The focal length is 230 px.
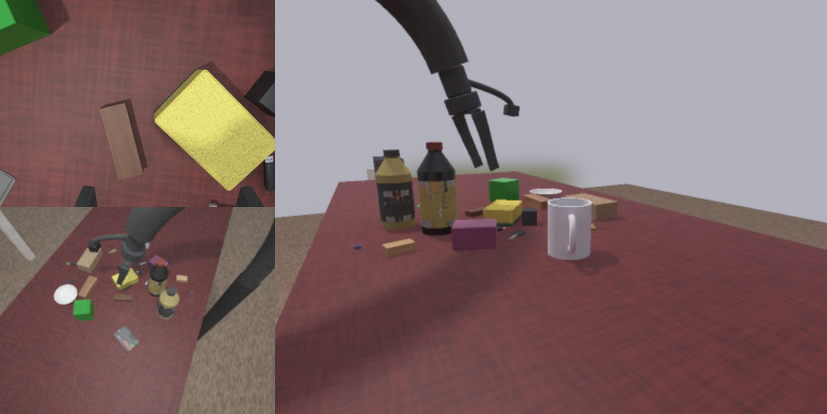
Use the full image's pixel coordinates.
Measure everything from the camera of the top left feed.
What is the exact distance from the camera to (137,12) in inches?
8.51

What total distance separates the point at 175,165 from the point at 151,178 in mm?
28

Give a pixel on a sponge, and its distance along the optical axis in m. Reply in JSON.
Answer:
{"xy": [214, 129], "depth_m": 0.194}

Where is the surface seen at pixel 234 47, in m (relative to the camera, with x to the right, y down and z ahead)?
(0.093, -0.054, 0.217)

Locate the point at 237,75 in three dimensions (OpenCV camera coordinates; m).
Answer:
(0.098, -0.027, 0.222)

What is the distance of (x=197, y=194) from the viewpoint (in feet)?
0.798

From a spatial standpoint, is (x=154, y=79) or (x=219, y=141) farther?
(x=154, y=79)

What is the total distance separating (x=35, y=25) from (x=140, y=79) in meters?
0.102

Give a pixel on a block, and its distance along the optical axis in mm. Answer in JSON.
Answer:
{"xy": [122, 140], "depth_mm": 224}

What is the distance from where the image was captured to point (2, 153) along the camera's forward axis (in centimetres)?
24.4

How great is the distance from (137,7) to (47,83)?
4.48 inches

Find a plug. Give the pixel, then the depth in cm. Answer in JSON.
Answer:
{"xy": [269, 173], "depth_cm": 22.9}

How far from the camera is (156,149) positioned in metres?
0.237

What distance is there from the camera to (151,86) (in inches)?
8.93

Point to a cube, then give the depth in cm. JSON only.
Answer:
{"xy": [1, 26], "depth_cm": 16.4}

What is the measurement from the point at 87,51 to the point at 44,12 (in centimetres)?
5.3

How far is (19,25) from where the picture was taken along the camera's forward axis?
0.559 feet

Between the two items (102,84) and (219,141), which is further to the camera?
(102,84)

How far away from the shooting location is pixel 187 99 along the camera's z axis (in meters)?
0.191

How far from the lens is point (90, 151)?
9.45 inches
